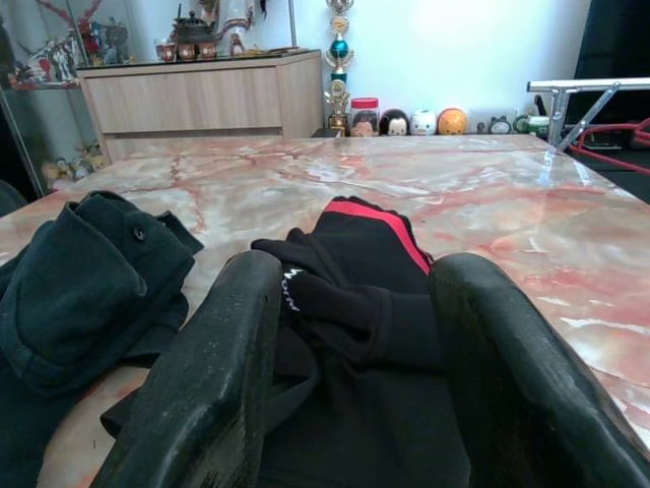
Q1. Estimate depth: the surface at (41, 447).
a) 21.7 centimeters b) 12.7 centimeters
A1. a) 21.7 centimeters

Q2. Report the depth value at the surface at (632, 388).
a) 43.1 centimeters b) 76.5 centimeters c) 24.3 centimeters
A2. c) 24.3 centimeters

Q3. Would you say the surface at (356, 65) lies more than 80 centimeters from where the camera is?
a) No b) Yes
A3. b) Yes

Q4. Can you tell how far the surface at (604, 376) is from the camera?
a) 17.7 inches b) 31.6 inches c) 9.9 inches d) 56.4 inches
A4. c) 9.9 inches

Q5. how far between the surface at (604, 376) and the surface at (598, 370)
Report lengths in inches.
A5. 0.2 inches

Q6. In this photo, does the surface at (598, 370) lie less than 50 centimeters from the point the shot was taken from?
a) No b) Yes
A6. b) Yes

